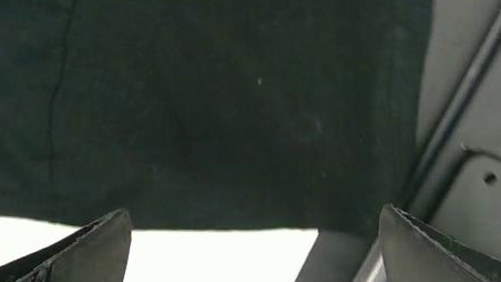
Which side would I find the black cloth near 183,62 on relative to my fingers, left or right?
(A) left
(B) right
(A) left
So how far away from us is the black cloth near 183,62 in this picture?
(A) 22.3 centimetres
(B) 11.1 centimetres
(A) 22.3 centimetres
